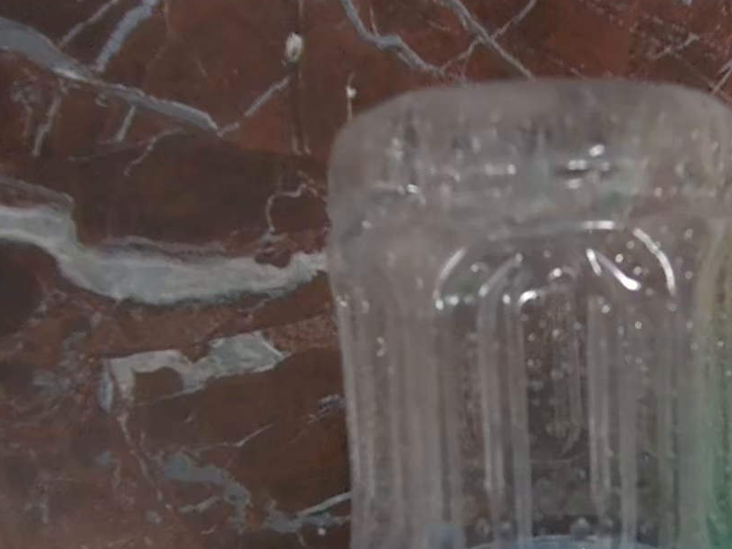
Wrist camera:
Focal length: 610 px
What depth does the camera see point (313, 0) at, in centimetres? Round it. Reply in plain English. Answer: 14cm, roughly.
Tell me the distance between point (354, 28) and point (62, 149). I need it in centimetres. Round it. Reply in plain English. Answer: Estimated: 6cm.
camera to point (592, 86) distance pls
I need it in centimetres. Round it. Reply in plain English. Answer: The depth is 12cm.
How far into the scene is point (62, 149), counting from the camera, in centimetres? Round it. Reply in plain English. Answer: It's roughly 14cm from the lens.
